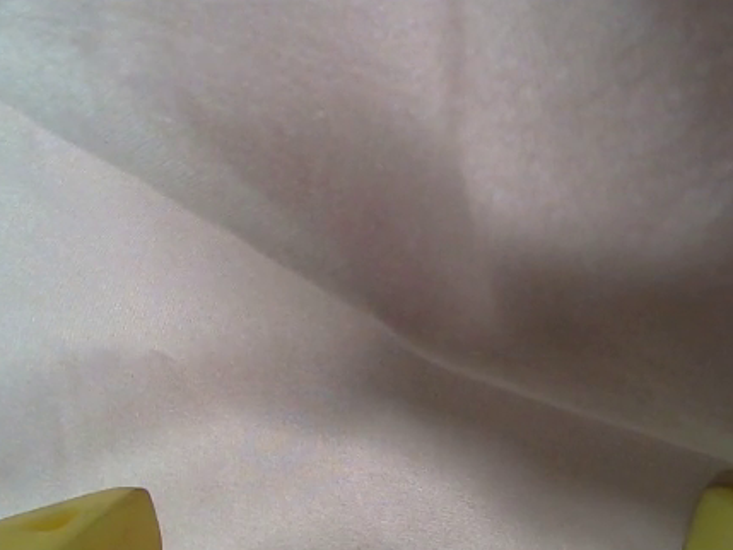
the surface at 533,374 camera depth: 9.7 cm
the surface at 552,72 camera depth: 8.8 cm
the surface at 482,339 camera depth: 10.1 cm
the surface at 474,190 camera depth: 9.8 cm
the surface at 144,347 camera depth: 14.9 cm
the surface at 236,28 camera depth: 11.9 cm
